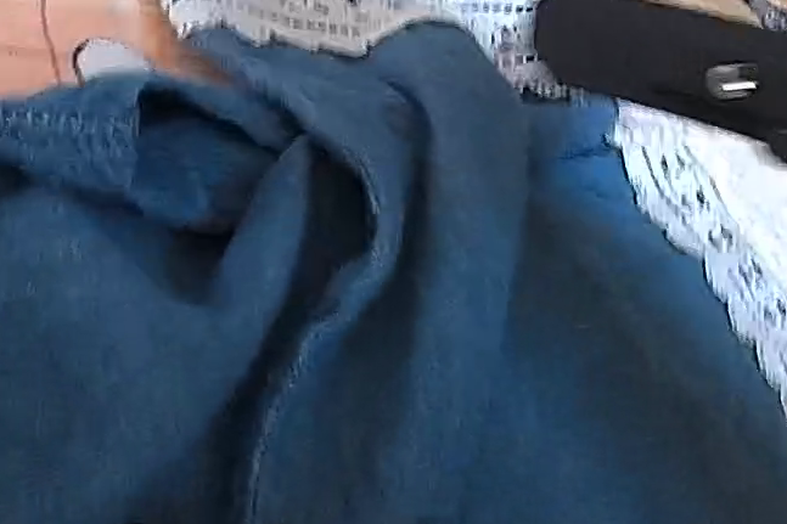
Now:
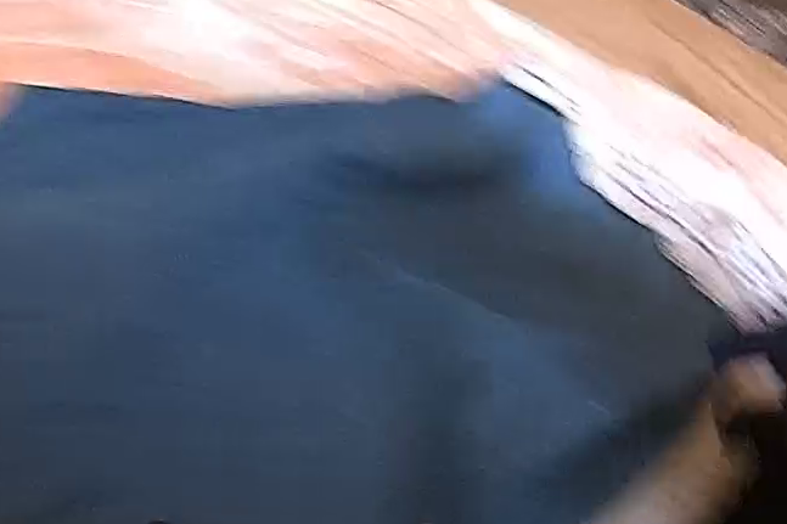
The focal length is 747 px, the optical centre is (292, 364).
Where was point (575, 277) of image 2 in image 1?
[717, 437]
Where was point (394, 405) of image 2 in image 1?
out of view
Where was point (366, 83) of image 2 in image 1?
hidden
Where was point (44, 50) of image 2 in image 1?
out of view
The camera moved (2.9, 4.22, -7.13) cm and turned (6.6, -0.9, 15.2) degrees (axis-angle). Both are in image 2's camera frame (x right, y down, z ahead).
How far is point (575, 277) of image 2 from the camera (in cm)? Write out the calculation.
Match in image 1: (717, 437)
Lens distortion: too large to triangulate
Depth ≈ 26.5 cm
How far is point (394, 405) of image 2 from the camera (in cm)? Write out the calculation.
Match in image 1: out of view, so can't triangulate
Depth ≈ 19.9 cm
